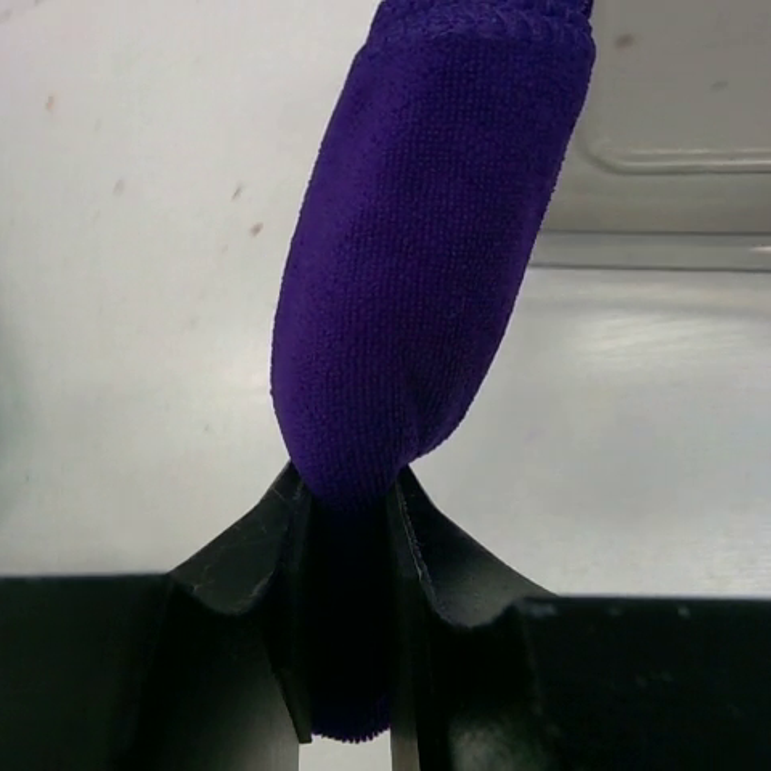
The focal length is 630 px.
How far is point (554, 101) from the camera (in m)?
0.118
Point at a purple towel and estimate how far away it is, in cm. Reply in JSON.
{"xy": [460, 105], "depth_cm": 11.2}
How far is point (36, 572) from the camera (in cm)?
45.0
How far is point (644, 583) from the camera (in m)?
0.308
